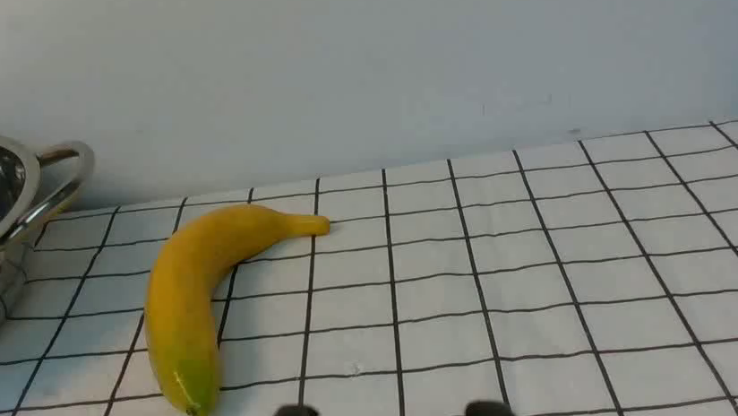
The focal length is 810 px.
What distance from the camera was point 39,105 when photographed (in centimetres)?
51.4

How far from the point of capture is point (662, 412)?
319mm

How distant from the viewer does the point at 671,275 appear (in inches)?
15.64

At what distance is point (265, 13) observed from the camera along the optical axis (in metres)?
0.490

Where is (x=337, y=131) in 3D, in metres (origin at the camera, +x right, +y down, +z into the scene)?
(-0.021, -0.050, 0.533)

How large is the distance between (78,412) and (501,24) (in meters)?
0.325

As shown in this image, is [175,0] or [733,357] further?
[175,0]

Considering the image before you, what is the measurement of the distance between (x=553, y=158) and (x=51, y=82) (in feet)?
1.047

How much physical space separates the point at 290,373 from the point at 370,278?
0.263 feet

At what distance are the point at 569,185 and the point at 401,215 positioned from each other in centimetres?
10.1

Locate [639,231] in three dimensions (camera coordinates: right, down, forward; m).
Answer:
(0.142, 0.013, 0.434)

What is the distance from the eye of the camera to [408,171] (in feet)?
1.746

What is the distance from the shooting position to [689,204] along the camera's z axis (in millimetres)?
451

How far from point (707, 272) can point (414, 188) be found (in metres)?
0.181

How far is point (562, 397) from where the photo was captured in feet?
1.092

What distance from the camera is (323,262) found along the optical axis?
0.448 meters

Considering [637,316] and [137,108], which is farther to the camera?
[137,108]

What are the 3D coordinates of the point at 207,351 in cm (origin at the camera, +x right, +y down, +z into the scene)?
(-7.2, 6.4, 35.7)

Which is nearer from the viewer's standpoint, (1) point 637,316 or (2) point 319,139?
(1) point 637,316

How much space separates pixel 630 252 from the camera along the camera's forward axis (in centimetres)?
41.8

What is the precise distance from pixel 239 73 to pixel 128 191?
0.117 meters
